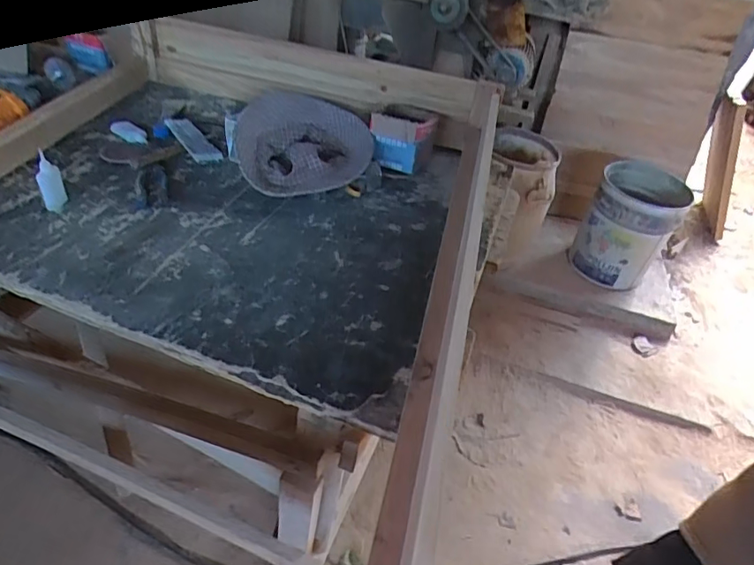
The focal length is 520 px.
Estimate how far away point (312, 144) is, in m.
1.033
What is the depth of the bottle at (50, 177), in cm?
87.2
